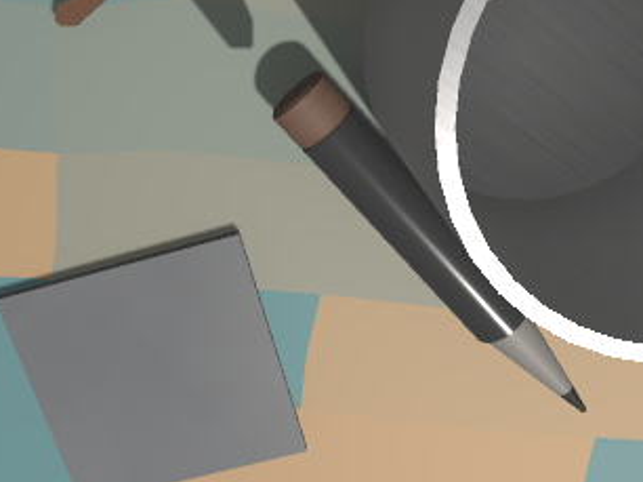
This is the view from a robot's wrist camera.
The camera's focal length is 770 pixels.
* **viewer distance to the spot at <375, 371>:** 223 millimeters
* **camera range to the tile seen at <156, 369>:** 213 millimeters
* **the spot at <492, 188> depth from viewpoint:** 201 millimeters
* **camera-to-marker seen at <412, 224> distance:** 190 millimeters
